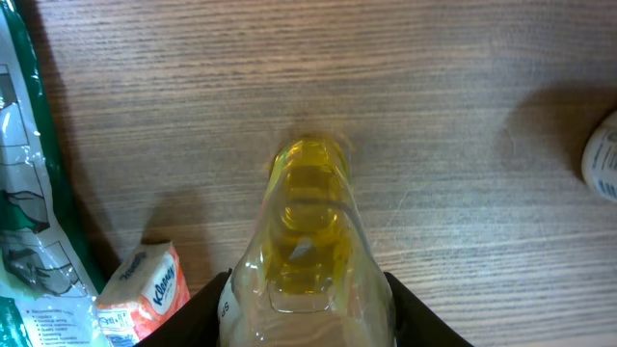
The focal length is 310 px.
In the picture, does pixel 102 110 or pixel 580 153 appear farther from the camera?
pixel 580 153

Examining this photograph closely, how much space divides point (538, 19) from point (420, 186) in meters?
0.111

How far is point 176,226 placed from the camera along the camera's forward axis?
19.8 centimetres

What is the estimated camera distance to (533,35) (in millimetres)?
171

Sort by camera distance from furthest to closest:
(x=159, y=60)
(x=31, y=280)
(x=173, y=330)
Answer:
(x=31, y=280)
(x=159, y=60)
(x=173, y=330)

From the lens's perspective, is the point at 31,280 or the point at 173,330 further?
the point at 31,280

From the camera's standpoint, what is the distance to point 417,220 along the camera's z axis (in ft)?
0.686

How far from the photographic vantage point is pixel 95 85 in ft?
0.539

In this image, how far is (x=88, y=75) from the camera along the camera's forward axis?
0.162 meters

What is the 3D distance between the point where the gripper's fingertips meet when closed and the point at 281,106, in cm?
10.9

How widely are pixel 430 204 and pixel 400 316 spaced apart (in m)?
0.146

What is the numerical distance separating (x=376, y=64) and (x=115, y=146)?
0.154m

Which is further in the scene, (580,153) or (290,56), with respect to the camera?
(580,153)

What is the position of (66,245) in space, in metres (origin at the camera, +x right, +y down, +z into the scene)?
(-0.137, 0.041, 0.177)

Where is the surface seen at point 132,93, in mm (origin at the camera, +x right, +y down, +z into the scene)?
(-93, -43, 167)

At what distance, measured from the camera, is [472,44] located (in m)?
0.170

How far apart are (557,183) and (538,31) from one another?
0.331 ft

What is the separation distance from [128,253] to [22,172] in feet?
0.246

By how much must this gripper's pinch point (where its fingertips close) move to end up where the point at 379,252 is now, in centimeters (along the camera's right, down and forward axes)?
(5.1, 2.0, 12.2)

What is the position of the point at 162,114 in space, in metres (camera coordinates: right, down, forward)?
(-0.079, -0.033, 0.172)

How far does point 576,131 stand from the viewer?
0.635ft

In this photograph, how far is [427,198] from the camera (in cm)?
20.3

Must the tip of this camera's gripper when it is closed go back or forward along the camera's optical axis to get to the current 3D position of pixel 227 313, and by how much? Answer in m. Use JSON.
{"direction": "back", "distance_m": 0.020}

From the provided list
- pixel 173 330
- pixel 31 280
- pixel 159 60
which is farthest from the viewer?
pixel 31 280

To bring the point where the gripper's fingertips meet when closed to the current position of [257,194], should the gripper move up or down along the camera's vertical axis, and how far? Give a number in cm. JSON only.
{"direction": "up", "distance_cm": 2.2}

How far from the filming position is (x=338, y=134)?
0.183 metres
